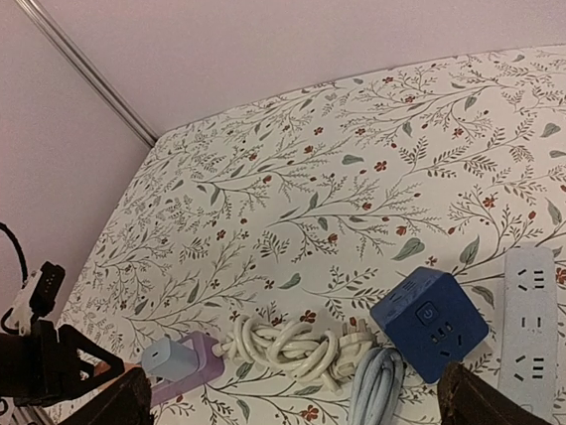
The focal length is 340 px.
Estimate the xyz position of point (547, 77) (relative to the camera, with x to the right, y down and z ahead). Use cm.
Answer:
(36.0, -18.5, 33.8)

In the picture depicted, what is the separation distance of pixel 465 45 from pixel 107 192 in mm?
819

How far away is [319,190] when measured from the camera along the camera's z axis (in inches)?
16.87

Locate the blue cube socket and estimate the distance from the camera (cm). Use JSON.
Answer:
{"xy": [430, 321], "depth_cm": 19.7}

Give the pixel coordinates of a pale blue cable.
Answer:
(373, 400)

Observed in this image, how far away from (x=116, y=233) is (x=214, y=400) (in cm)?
46.1

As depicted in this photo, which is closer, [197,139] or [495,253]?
[495,253]

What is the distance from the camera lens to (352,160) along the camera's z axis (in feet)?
1.416

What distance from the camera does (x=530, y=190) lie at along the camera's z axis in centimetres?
27.7

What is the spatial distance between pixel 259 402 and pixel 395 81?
482 mm

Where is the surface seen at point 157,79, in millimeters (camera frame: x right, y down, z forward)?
(-287, -301, 696)

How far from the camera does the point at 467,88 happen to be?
40.3 cm

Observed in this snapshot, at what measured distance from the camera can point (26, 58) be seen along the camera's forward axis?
0.565m

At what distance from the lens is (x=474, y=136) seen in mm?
352

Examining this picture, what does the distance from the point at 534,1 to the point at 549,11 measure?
2.9 cm

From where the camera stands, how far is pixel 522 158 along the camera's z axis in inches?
11.86

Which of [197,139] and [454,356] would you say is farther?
[197,139]

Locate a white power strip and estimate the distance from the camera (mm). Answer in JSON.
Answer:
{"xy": [529, 325], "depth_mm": 193}

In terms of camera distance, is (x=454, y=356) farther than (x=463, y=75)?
No

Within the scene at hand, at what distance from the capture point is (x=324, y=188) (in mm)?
426
